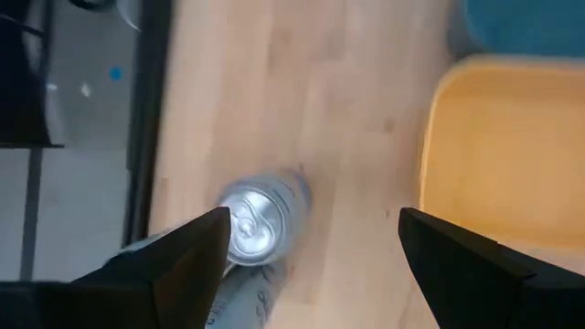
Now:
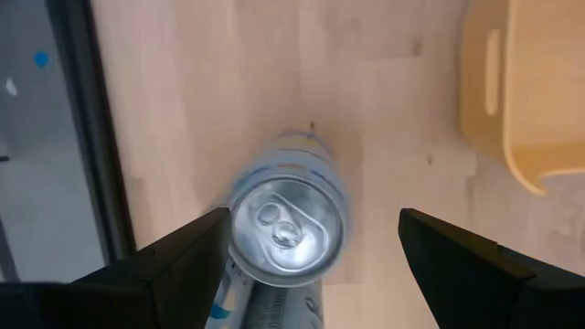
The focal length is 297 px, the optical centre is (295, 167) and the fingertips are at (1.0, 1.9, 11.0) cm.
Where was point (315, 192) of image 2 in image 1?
[271, 204]
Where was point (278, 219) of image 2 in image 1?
[244, 216]
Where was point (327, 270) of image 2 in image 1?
[267, 260]
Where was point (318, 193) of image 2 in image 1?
[273, 204]
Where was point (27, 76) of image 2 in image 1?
[101, 84]
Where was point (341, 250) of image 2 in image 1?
[281, 249]
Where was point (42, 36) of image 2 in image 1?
[123, 56]
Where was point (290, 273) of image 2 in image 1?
[243, 256]
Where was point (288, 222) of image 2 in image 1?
[250, 219]
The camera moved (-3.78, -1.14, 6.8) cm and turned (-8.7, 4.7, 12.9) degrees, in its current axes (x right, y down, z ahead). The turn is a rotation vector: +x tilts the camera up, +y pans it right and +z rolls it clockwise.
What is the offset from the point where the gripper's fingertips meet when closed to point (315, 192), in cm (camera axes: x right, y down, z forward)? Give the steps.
In image 1: (271, 204)
Lens distortion: small
Without the rotation = (271, 204) rotated by (8.7, -4.7, -12.9) degrees = (251, 166)
Shift in x = 251 - 315 = -64 px
Pixels from centre = 251 - 295 = -44 px
Depth = (focal length * move right - pixels from centre * move ahead) / shift = (297 * (-3.78) - (-44) * 6.8) / (-64) = (-1122.66 - (-299.2)) / (-64) = -823.46 / (-64) = 12.9 cm
Right of the camera = (x - centre x) * depth / focal length = (315 - 295) * 12.9 / 297 = 0.9 cm
Down from the camera = (y - centre y) * depth / focal length = (192 - 167) * 12.9 / 297 = 1.1 cm
Offset = (right, down, depth) - fingertips = (0.9, 1.1, 12.9) - (1.0, 1.9, 11.0) = (-0.1, -0.8, 1.9) cm
Between the fingers? no
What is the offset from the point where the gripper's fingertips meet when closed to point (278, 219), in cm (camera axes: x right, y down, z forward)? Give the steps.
In image 1: (244, 216)
Lens distortion: small
Without the rotation = (244, 216) rotated by (8.7, -4.7, -12.9) degrees = (227, 184)
Shift in x = 227 - 278 = -51 px
Pixels from centre = 227 - 295 = -68 px
Depth = (focal length * move right - pixels from centre * move ahead) / shift = (297 * (-3.78) - (-68) * 6.8) / (-51) = (-1122.66 - (-462.4)) / (-51) = -660.26 / (-51) = 12.9 cm
Right of the camera = (x - centre x) * depth / focal length = (278 - 295) * 12.9 / 297 = -0.7 cm
Down from the camera = (y - centre y) * depth / focal length = (219 - 167) * 12.9 / 297 = 2.3 cm
Offset = (right, down, depth) - fingertips = (-0.7, 2.3, 12.9) - (1.0, 1.9, 11.0) = (-1.7, 0.4, 1.9) cm
Between the fingers? no
